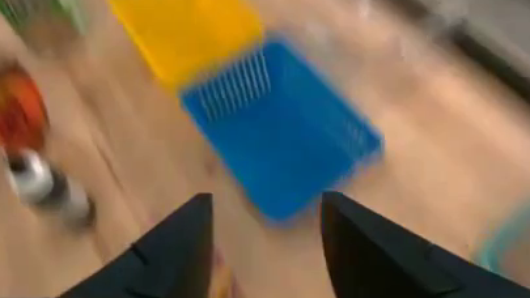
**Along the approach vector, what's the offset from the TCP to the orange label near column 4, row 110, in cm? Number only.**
27.7

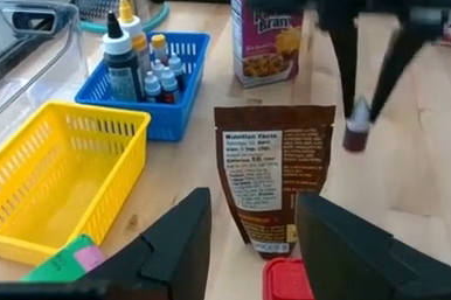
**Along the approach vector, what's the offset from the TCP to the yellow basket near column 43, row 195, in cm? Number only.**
21.5

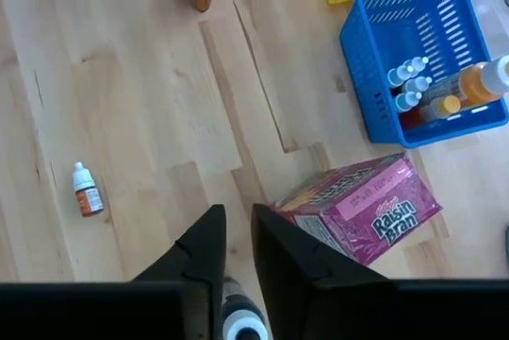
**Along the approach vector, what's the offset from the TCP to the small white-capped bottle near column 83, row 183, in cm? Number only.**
14.9

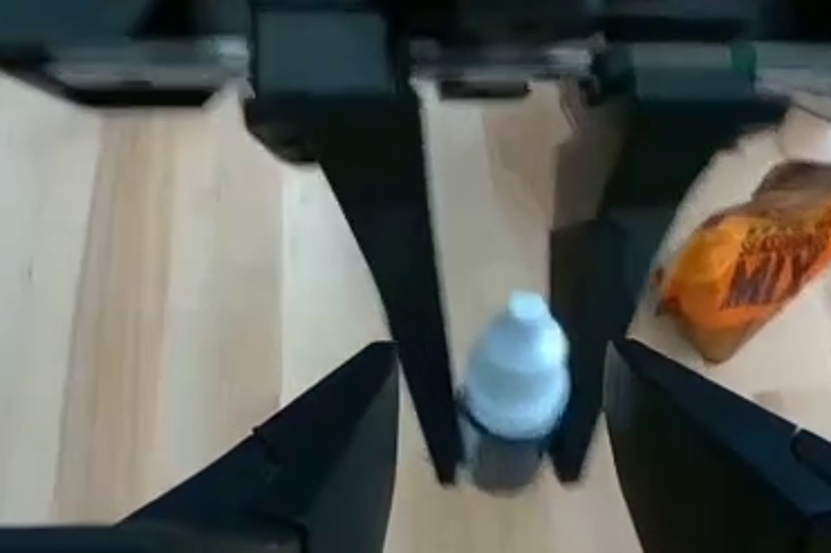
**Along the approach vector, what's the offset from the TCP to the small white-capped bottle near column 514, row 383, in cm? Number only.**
0.7

